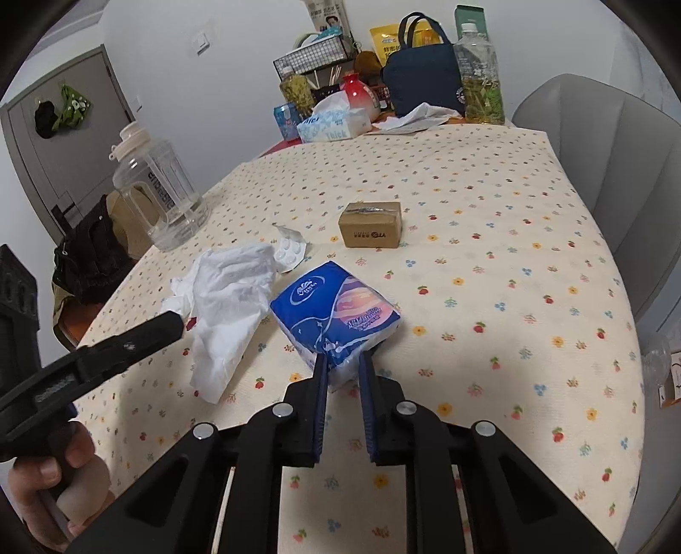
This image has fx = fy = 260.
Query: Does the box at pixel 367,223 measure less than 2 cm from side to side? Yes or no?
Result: No.
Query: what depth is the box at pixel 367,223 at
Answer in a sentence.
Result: The box at pixel 367,223 lies at roughly 19.7 cm from the camera.
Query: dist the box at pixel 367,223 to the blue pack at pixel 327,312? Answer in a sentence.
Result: From the box at pixel 367,223 to the blue pack at pixel 327,312 it is 8.9 cm.
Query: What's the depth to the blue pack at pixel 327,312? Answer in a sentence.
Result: Along the camera's viewing axis, the blue pack at pixel 327,312 is 14.1 cm out.
